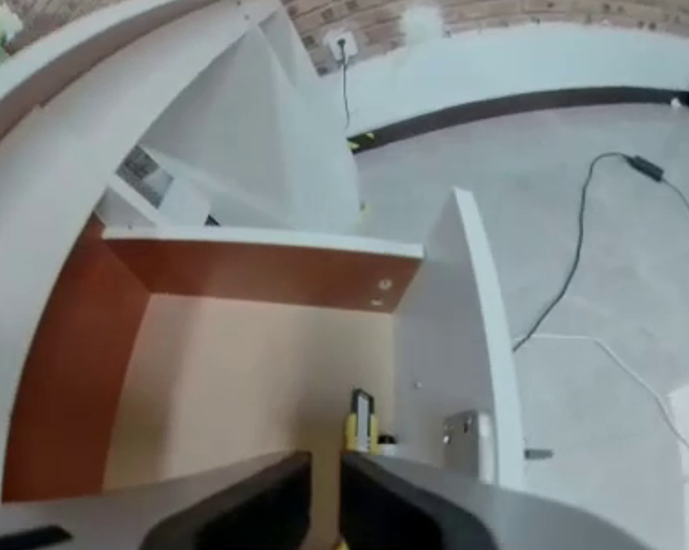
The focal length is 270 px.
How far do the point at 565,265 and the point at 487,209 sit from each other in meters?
0.29

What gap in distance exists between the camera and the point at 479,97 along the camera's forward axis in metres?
0.99

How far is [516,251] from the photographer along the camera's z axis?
0.72 m

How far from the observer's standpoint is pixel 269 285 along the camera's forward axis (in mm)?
239

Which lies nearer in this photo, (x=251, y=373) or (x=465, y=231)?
(x=465, y=231)

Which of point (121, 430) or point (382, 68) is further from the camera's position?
point (382, 68)

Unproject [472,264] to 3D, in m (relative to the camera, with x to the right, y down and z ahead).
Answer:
(0.067, -0.007, 0.140)

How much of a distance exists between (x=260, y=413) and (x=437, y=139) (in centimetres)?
119.2

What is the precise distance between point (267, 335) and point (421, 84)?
3.773 feet

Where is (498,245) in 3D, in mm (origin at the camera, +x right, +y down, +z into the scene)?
(445, -93, 756)

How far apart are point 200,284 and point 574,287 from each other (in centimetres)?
82.0

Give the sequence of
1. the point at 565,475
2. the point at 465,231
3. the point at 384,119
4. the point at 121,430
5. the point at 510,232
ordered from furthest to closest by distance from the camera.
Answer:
the point at 384,119, the point at 510,232, the point at 565,475, the point at 121,430, the point at 465,231

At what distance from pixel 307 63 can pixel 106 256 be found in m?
0.92

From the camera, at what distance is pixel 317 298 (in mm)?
254

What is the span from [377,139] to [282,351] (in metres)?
1.15

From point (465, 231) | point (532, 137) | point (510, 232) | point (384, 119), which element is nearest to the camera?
point (465, 231)

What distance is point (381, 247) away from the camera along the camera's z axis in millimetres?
203

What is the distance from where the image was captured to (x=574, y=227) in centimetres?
68.7

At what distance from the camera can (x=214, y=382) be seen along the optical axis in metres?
0.22

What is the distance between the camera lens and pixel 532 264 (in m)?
0.69

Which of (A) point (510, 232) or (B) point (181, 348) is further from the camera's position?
(A) point (510, 232)

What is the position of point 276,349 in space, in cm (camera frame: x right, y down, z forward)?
(-6.1, 6.8, 23.9)

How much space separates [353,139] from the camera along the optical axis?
1158mm
